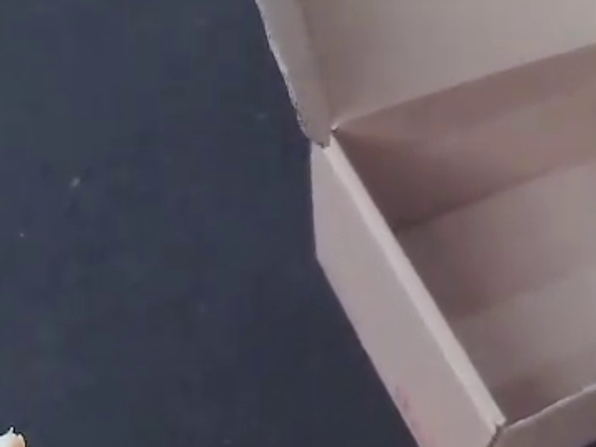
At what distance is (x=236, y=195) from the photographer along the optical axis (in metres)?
0.416

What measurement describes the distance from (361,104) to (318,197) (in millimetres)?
46

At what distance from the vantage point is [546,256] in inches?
15.48

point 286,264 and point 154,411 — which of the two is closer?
point 154,411

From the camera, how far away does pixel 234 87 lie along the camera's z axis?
453 millimetres

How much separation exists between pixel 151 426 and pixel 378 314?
103 millimetres

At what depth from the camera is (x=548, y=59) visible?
34.2 centimetres

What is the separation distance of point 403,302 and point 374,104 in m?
0.075

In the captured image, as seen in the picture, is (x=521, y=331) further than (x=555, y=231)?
No

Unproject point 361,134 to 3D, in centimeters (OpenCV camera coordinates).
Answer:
(2.3, -3.3, 33.4)

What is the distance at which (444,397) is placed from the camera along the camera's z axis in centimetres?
29.2

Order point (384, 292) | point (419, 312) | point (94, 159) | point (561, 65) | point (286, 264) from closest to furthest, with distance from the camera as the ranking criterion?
point (419, 312) < point (384, 292) < point (561, 65) < point (286, 264) < point (94, 159)

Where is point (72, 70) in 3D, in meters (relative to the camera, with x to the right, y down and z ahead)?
(-0.120, -0.082, 0.465)

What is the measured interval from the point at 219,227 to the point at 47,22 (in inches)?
7.05

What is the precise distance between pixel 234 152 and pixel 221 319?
8.8cm

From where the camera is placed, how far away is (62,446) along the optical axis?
35.1 centimetres

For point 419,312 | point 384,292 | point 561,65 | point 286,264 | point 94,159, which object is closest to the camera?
point 419,312

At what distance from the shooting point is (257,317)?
0.382m

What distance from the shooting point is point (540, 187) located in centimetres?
41.4

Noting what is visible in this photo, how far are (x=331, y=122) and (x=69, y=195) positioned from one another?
6.19 inches

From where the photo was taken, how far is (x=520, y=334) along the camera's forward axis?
373 mm

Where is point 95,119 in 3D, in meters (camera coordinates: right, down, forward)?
(-0.101, -0.053, 0.445)

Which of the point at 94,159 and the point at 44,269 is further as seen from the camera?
the point at 94,159
